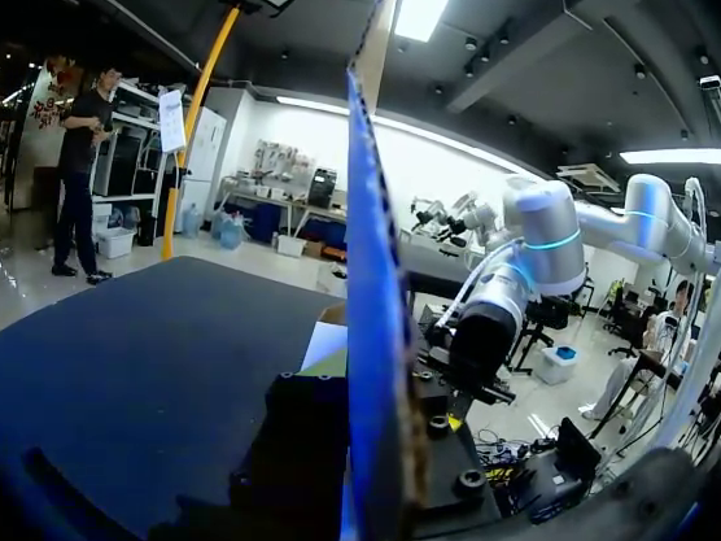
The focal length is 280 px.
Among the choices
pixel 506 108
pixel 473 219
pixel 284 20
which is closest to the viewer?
pixel 473 219

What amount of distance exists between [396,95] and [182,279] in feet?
15.087

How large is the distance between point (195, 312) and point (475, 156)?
5.427m

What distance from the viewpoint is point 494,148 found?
412.2 cm

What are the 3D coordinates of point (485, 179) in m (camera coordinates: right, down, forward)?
(2.457, -1.736, 4.746)

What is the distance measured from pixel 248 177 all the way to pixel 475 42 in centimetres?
412.5

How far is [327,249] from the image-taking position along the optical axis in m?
4.271

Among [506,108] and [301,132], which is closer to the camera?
[506,108]

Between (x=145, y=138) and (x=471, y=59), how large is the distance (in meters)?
4.398

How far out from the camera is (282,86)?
382.3cm

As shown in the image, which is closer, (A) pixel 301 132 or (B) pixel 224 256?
(B) pixel 224 256

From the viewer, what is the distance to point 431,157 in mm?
4628

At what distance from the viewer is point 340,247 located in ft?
14.419

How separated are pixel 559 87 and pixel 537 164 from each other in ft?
6.861

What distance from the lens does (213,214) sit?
3.740m

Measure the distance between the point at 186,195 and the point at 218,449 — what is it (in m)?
4.105

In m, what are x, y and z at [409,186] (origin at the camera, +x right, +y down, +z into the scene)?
(0.876, -1.503, 4.692)

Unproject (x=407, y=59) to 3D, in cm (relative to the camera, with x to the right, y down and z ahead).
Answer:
(70.7, -305.1, 306.9)

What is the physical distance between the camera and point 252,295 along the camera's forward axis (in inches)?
22.73

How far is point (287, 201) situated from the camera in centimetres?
421.8

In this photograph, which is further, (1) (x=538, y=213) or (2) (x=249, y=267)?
(2) (x=249, y=267)

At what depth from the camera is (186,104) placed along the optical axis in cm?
272.2

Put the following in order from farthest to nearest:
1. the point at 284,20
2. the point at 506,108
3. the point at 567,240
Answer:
the point at 506,108 → the point at 284,20 → the point at 567,240
